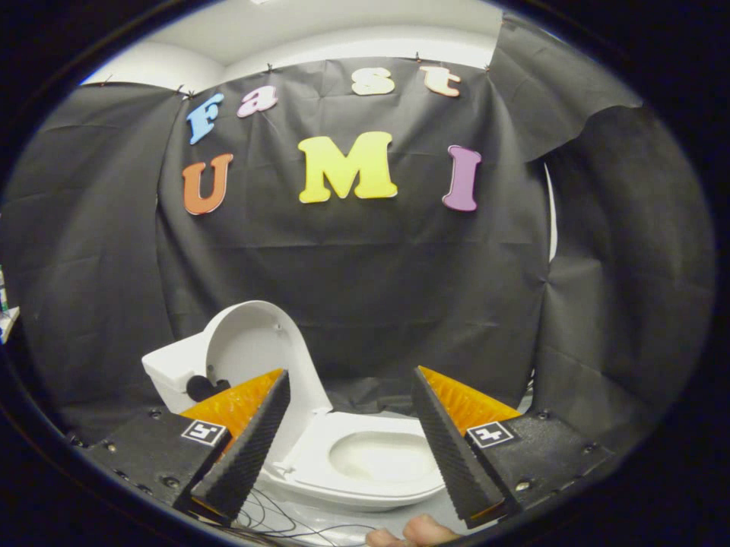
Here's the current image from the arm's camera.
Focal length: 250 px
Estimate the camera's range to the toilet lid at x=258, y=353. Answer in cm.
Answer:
46 cm
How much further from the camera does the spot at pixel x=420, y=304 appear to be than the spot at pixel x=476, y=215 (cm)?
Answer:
13 cm
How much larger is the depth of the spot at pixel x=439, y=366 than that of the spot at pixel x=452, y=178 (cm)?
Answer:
17 cm
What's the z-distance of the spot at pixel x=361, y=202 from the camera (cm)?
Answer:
91 cm
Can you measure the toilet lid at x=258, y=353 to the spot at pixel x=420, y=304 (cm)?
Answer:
71 cm
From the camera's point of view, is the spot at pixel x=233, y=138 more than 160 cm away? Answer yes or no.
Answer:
No
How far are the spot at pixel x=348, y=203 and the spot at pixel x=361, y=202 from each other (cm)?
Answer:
5 cm
